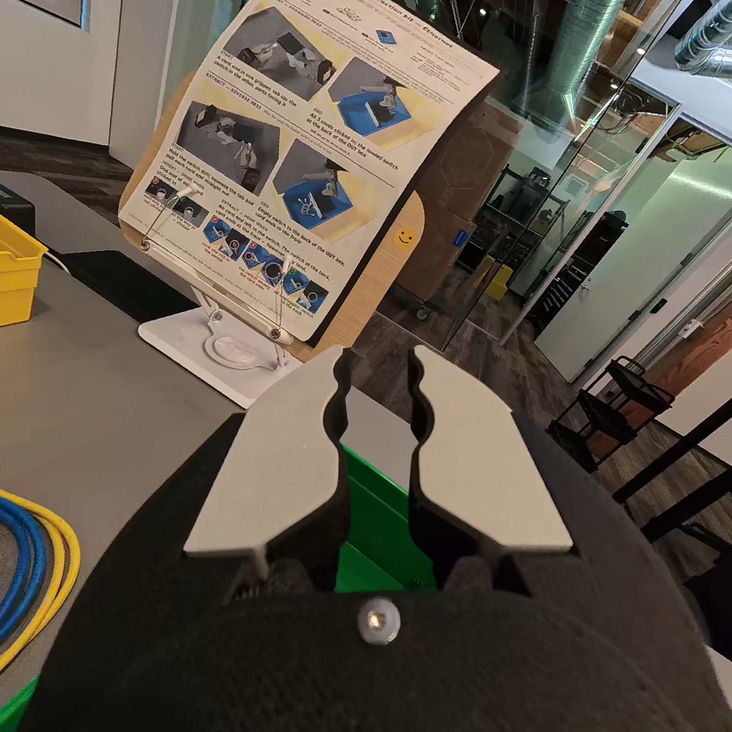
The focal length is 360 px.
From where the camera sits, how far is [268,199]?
16.96 inches

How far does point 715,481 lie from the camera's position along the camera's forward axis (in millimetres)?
1807

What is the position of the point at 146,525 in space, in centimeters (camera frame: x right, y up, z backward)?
(-4.1, -3.0, -6.9)

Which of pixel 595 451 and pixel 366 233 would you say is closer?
pixel 366 233

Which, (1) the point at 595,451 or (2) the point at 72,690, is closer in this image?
(2) the point at 72,690

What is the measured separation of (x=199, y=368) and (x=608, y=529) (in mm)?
535

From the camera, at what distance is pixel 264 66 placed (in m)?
0.426

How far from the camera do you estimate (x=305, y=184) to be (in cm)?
42.2

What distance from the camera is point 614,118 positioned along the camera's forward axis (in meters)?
3.198

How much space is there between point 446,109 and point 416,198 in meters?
0.109

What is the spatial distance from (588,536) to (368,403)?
0.585 meters

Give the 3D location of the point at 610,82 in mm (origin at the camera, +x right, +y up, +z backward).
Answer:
(3076, 3560, -4409)

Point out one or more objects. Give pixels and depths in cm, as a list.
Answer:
- stand (391,251): 41.3 cm
- grey desk (70,405): 39.8 cm

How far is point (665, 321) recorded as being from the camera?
333.5 cm

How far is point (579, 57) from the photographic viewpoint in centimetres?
389.8

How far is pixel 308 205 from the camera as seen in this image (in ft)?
1.388

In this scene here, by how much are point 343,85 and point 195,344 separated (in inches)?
15.51

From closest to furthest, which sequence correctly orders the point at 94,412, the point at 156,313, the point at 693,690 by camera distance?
the point at 693,690 < the point at 94,412 < the point at 156,313
